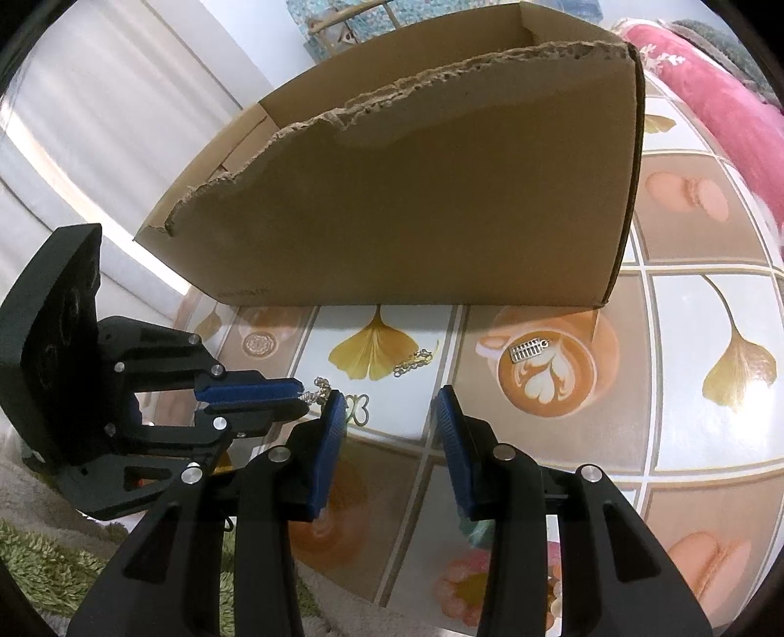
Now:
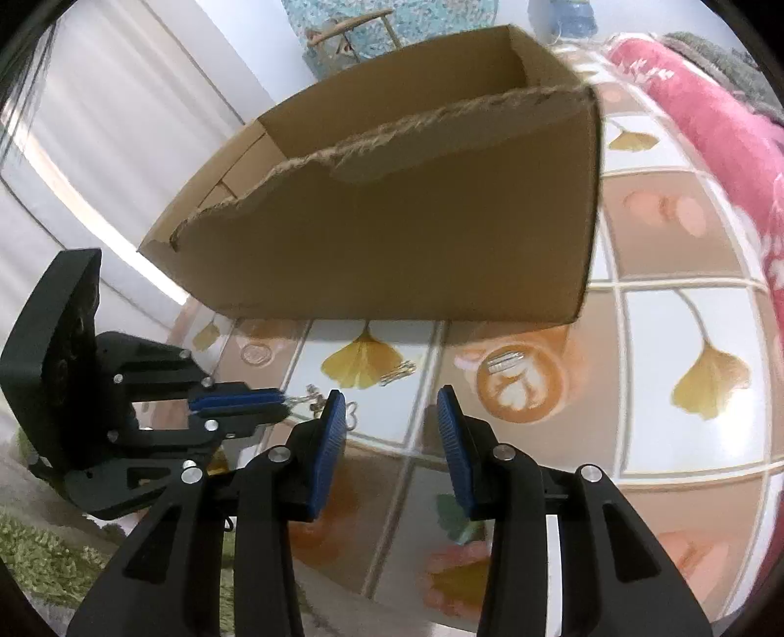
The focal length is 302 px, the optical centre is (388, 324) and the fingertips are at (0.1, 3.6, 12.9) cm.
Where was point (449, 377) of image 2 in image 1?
[469, 367]
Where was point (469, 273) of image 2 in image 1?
[495, 251]
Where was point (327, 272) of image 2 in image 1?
[335, 253]
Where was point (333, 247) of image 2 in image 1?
[341, 224]
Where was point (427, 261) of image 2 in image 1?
[447, 237]
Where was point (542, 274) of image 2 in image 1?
[575, 253]
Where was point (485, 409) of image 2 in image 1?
[509, 402]
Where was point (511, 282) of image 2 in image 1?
[540, 261]
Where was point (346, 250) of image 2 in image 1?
[356, 226]
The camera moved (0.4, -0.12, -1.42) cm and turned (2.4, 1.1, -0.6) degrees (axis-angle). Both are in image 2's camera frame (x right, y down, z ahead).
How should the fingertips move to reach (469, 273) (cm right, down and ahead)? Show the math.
Same point in image 1: (495, 251)
Lens distortion: too large to triangulate
Depth by eye ≈ 12.3 cm
Right of the camera = (x - centre x) * depth / focal length = (469 - 388) * 12.3 / 302 = 3.3 cm
Down from the camera = (y - centre y) * depth / focal length = (273 - 324) * 12.3 / 302 = -2.1 cm
From the fingertips = (right, down, depth) - fingertips = (3.3, -2.1, 12.3) - (0.1, 3.6, 12.9) = (3.2, -5.7, -0.6) cm
If I closed now, would that point be between the fingertips? no
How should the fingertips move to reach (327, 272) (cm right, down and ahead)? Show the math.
Same point in image 1: (335, 253)
Lens distortion: small
Corrected for the turn = (335, 253) rotated by (-2.4, -1.1, 0.6) degrees = (330, 265)
Parallax in y = 265 - 272 = -7 px, too small to triangulate
Depth by eye ≈ 14.8 cm
Right of the camera = (x - centre x) * depth / focal length = (327 - 388) * 14.8 / 302 = -3.0 cm
Down from the camera = (y - centre y) * depth / focal length = (272 - 324) * 14.8 / 302 = -2.5 cm
From the fingertips = (right, down, depth) - fingertips = (-3.0, -2.5, 14.8) - (0.1, 3.6, 12.9) = (-3.1, -6.1, 1.9) cm
If I closed now, would that point be between the fingertips? no
